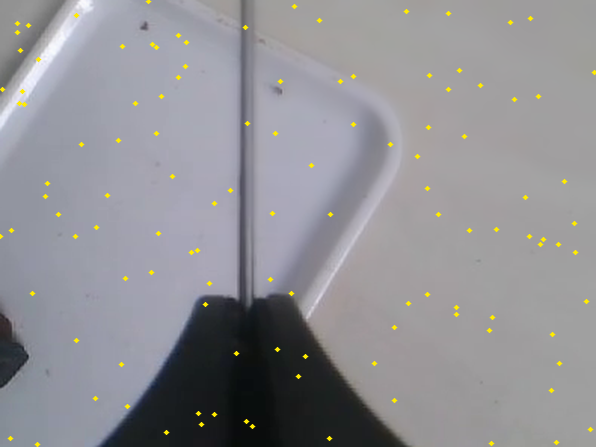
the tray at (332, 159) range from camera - 0.335 metres
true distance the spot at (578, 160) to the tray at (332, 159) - 0.101 metres
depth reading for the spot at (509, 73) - 0.328 metres
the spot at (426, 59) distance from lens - 0.337 metres
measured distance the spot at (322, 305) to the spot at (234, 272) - 0.042 metres
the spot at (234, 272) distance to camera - 0.334 metres
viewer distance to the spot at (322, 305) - 0.325 metres
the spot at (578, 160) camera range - 0.315 metres
